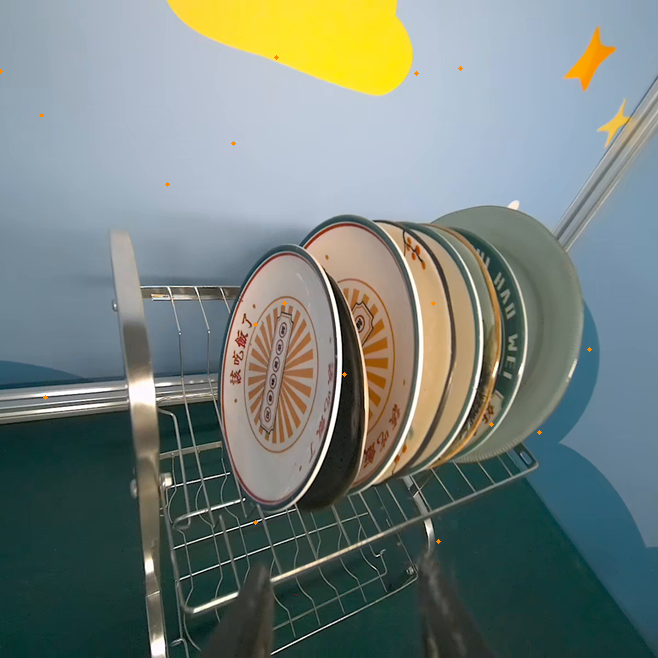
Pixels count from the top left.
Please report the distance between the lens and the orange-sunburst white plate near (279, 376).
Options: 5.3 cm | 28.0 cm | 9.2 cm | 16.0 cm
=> 28.0 cm
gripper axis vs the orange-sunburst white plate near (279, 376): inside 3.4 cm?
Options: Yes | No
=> No
